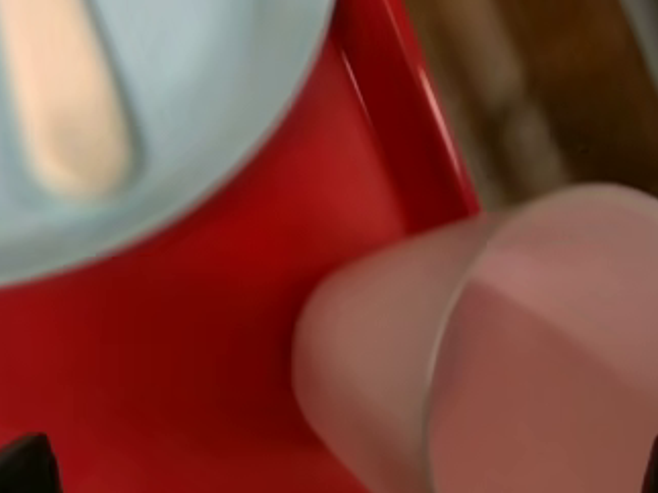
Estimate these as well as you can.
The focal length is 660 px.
Is 'go right' good advice for getting the gripper to the pink cup, judging by the camera view? -> yes
Which image direction, left or right, takes a centred tool away from the pink cup? -> left
